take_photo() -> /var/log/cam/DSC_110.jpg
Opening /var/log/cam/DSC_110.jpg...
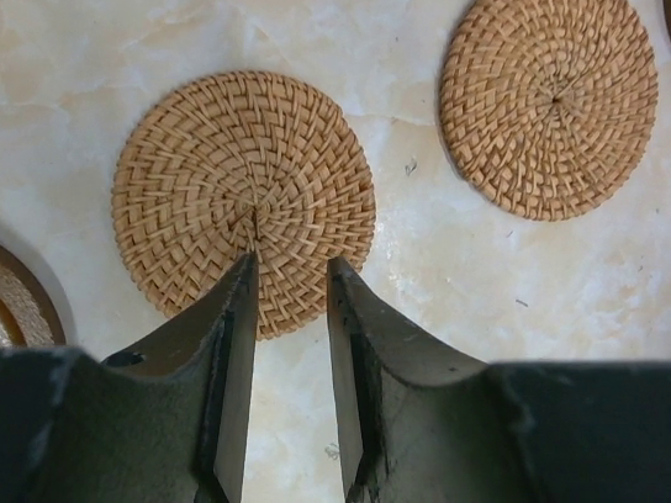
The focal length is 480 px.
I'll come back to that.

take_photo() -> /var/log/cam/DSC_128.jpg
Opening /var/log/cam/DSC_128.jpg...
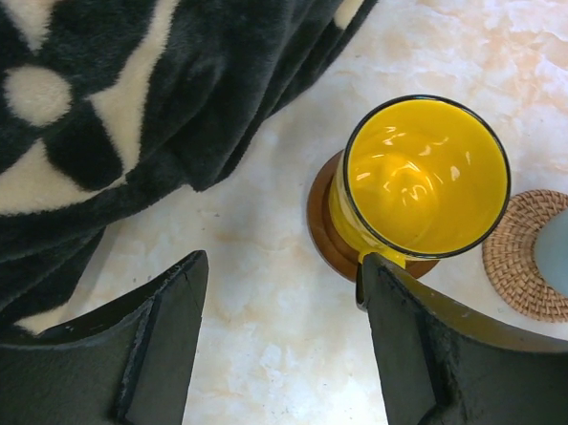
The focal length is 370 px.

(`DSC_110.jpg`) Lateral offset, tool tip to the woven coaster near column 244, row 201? 18 mm to the left
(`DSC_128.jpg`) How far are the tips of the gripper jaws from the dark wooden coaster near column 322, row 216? 128 mm
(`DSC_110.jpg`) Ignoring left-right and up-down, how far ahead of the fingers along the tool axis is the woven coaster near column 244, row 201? 33 mm
